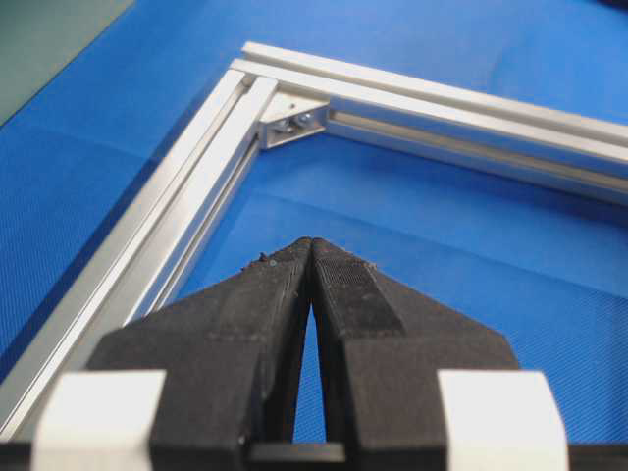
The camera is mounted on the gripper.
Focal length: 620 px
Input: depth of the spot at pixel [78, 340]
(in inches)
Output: Around 8.6 in.
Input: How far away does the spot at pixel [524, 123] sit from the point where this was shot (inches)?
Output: Somewhere near 12.4 in.
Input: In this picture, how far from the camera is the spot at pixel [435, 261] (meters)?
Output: It's about 0.283 m away.
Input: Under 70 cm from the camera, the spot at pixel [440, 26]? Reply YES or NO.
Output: YES
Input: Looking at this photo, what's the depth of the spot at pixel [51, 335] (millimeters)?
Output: The spot at pixel [51, 335] sits about 212 mm away.
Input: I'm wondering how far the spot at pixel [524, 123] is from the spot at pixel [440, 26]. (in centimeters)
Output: 13.6 cm
